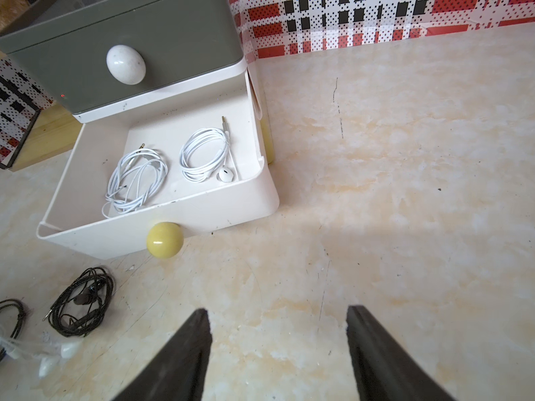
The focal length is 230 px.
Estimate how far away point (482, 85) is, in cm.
33.9
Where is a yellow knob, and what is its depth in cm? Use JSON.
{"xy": [165, 240], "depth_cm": 18.3}
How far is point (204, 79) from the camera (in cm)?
23.1
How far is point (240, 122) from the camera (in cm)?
28.3
